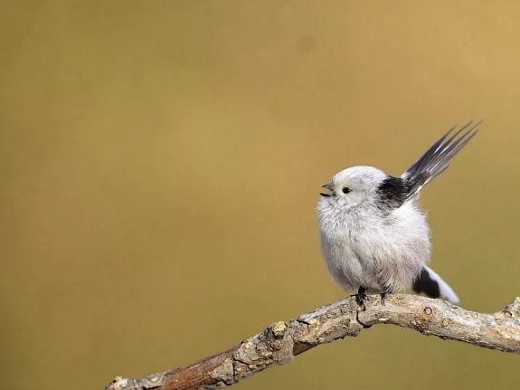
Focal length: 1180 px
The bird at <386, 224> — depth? 528 mm
